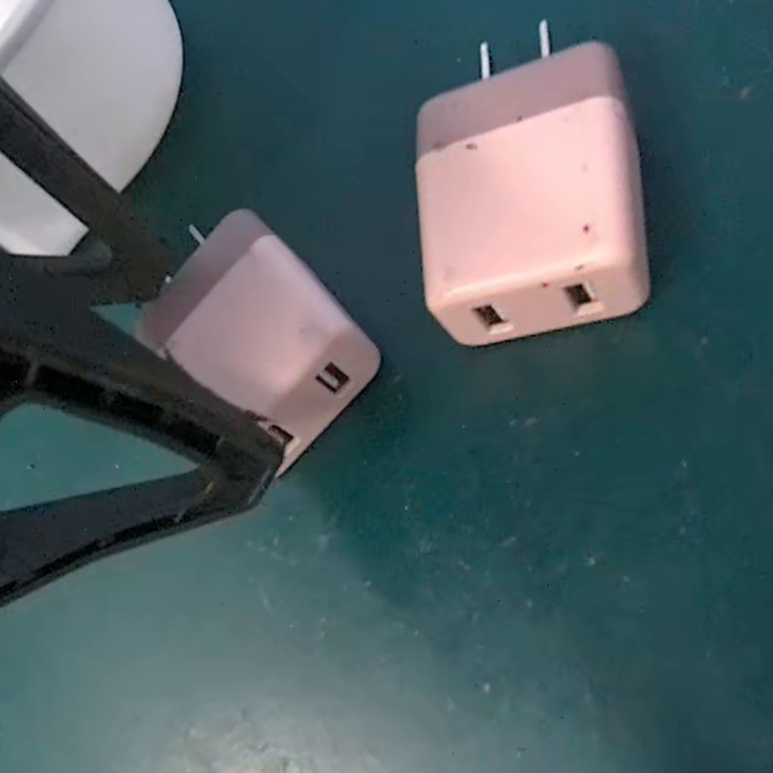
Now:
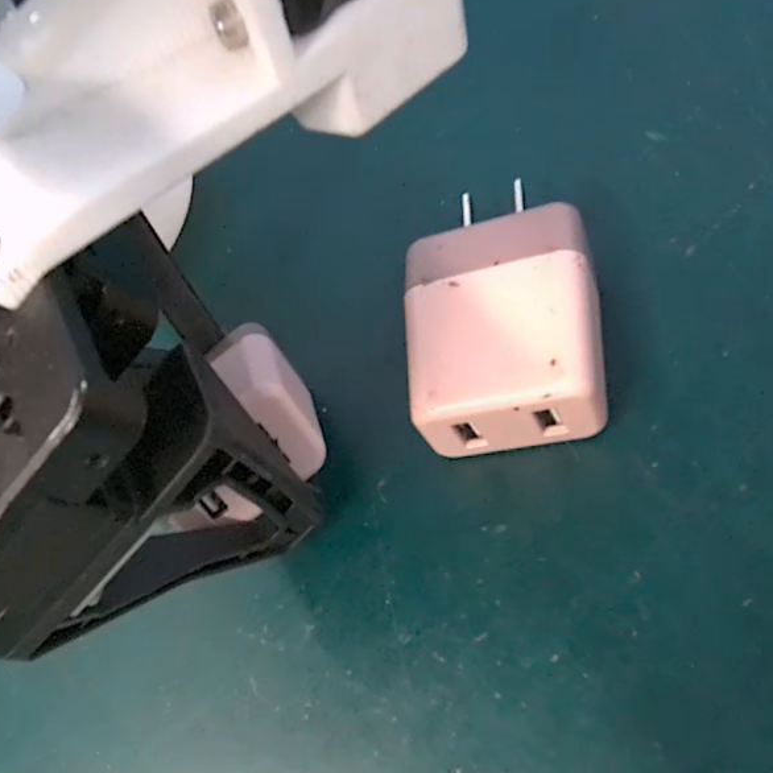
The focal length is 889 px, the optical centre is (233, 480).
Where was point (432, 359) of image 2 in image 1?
[447, 234]
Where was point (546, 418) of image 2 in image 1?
[579, 295]
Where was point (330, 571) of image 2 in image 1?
[343, 478]
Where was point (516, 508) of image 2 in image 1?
[547, 398]
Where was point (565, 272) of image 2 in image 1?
[598, 123]
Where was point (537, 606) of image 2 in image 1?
[573, 504]
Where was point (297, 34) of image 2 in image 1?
moved
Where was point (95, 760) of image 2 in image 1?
[105, 685]
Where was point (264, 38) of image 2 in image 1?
moved
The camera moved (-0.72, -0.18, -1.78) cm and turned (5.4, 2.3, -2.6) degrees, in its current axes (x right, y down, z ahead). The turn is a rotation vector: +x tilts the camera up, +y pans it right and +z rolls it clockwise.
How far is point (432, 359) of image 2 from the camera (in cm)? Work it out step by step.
In image 1: (447, 234)
Lens distortion: small, but non-square pixels can throw off triangulation
Depth by eye ≈ 20.5 cm
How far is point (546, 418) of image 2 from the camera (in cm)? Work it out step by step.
In image 1: (579, 295)
Lens distortion: small, but non-square pixels can throw off triangulation
Depth by eye ≈ 19.9 cm
